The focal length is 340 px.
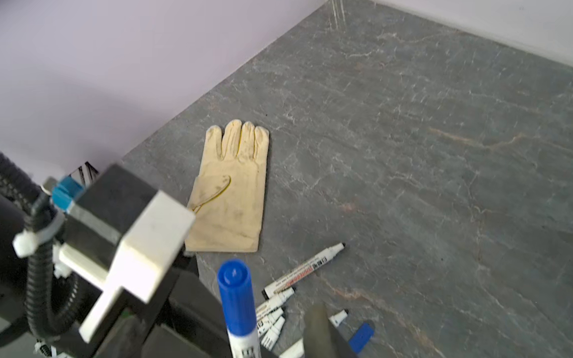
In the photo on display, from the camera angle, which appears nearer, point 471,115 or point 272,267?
point 272,267

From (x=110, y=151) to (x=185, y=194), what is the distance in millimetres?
271

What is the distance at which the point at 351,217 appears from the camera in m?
0.49

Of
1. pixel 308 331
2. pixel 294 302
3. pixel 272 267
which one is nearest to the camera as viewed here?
pixel 308 331

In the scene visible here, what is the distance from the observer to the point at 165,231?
0.437 ft

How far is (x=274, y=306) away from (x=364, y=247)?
0.445ft

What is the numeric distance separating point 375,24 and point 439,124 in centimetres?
27.5

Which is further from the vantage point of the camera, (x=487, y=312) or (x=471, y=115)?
(x=471, y=115)

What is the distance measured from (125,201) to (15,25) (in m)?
0.59

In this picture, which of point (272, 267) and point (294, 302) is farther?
point (272, 267)

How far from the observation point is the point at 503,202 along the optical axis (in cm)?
46.0

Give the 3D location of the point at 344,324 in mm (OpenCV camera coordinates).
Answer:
(61, 156, 427)

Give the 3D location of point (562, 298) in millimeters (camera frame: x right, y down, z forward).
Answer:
(264, 107, 400)

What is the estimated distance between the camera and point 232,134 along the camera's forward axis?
2.039 ft

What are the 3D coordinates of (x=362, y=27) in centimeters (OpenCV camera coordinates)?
(15.0, -29.4, 70.5)

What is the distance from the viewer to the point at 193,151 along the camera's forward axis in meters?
0.64

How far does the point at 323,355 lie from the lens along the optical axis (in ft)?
0.29

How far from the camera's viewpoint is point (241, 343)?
0.503ft

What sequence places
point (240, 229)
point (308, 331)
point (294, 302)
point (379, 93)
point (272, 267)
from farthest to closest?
point (379, 93) > point (240, 229) > point (272, 267) > point (294, 302) > point (308, 331)

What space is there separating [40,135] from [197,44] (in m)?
0.38

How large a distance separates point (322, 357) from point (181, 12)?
0.69 metres

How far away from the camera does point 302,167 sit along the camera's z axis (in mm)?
559

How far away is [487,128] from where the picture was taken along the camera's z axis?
0.52 meters
